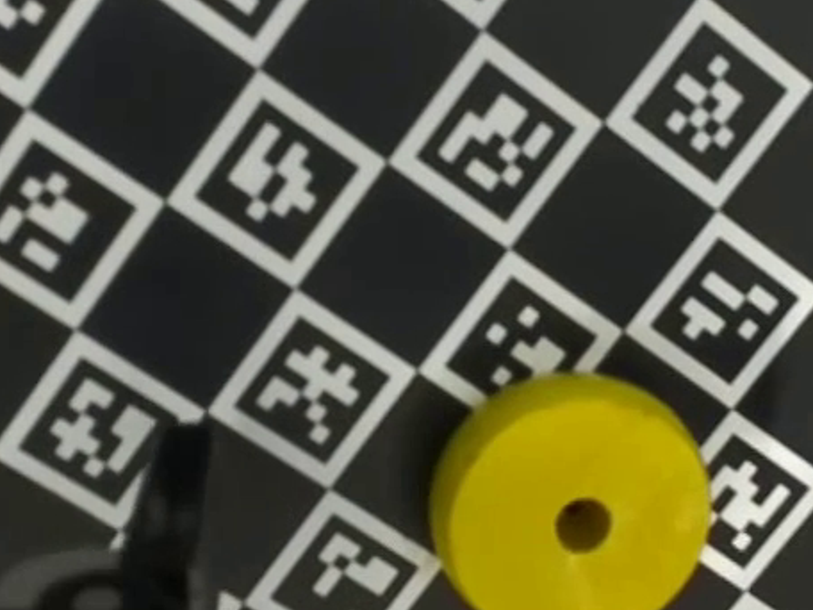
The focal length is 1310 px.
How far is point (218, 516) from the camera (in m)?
0.174
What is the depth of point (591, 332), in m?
0.174
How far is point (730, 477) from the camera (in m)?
0.182
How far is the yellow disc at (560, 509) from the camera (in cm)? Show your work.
Physical size ≈ 3.7 cm
Endpoints: (430, 509), (708, 509)
Size in pixels = 708 - 430 = 278 px
Distance from the camera = focal length · physical size / size in pixels = 1310 · 3.7 / 278 = 17.4 cm
